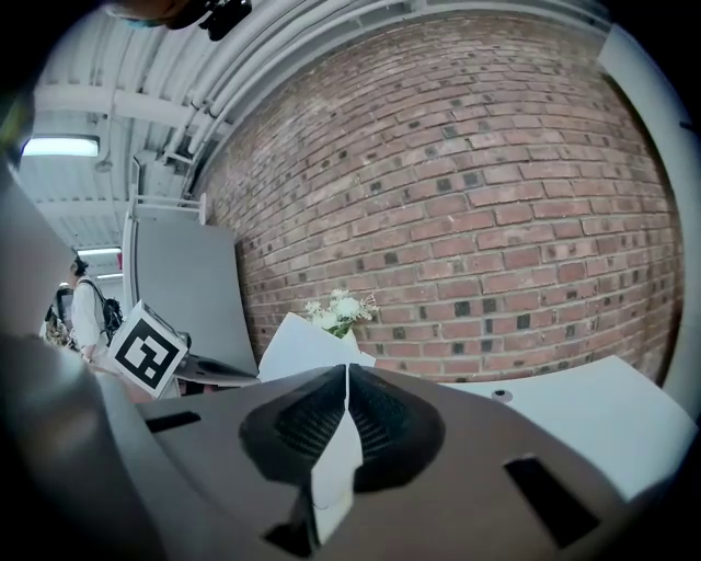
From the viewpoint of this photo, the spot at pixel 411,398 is 0.064 metres away.
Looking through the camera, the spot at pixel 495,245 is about 0.345 metres away.
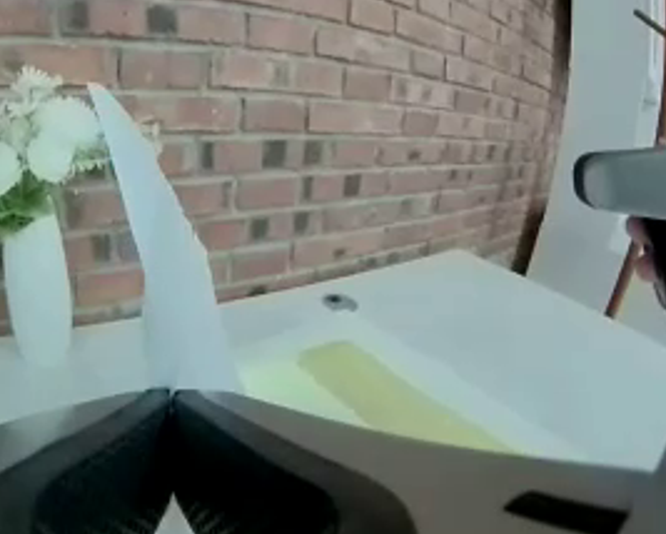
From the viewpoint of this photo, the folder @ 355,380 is 0.447 metres away.
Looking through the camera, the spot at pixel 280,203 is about 0.590 metres away.
